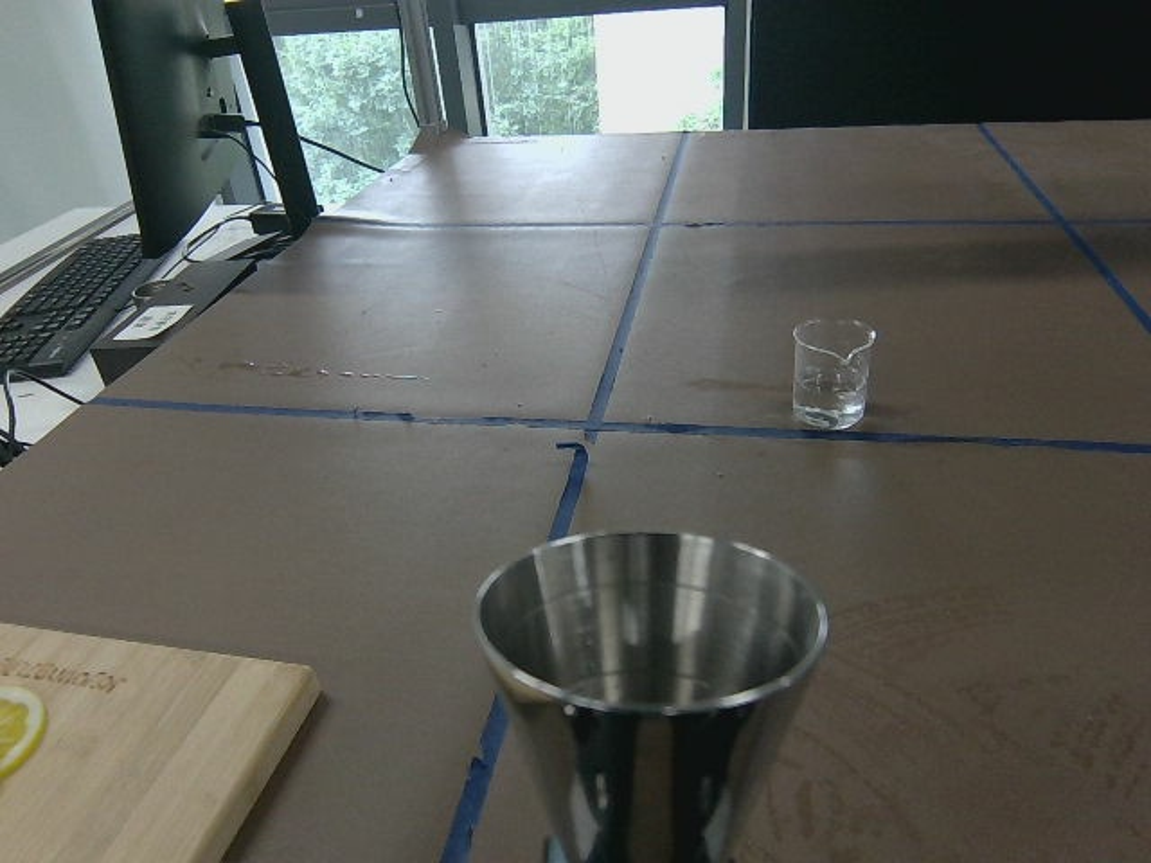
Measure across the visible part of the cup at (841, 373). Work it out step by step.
True size ≈ 4.5 cm
Endpoints: (794, 373), (867, 373)
Size in pixels = 867 − 794 = 73 px
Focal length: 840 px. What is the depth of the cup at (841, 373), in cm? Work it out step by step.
Depth = focal length × true size / size in pixels = 840 × 4.5 / 73 = 51.8 cm
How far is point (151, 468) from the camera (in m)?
0.56
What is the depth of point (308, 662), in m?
0.41
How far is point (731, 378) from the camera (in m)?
0.61
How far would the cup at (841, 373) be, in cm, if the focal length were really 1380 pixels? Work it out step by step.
Depth = focal length × true size / size in pixels = 1380 × 4.5 / 73 = 85.1 cm
